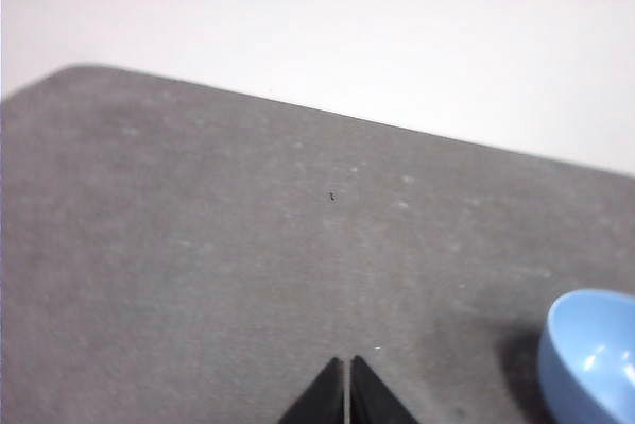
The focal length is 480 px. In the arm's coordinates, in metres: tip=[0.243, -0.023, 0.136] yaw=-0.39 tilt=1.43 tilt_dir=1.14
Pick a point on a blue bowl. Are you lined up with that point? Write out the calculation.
Blue bowl: pixel (610, 344)
Going straight down, the gripper lands: below the image
Gap right in the image ~ 0.202 m
Gap up in the image ~ 0.165 m
Image right, in the arm's axes = (cos(yaw), sin(yaw)) = (cos(-0.39), sin(-0.39)) = (0.925, -0.380)
Image up, in the arm's axes = (-sin(yaw), cos(yaw)) = (0.380, 0.925)
Move = gap right * image right + gap up * image up = 0.202 * (0.925, -0.380) + 0.165 * (0.380, 0.925) = (0.250, 0.076) m
Goal = tip + move = (0.243, -0.023) + (0.250, 0.076) = (0.493, 0.053) m
Distance to move = sqrt(0.250**2 + 0.076**2) = 0.261 m
Lined up (within 0.02 m)? 0.261 >= 0.02, so no
